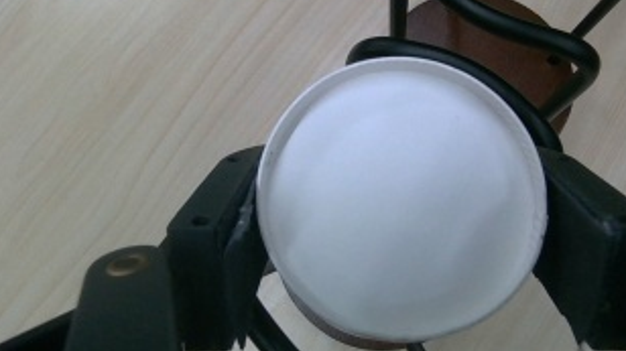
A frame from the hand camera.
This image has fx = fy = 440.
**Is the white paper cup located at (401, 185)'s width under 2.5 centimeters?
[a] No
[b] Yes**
a

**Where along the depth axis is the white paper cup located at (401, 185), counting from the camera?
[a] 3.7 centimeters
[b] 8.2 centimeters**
b

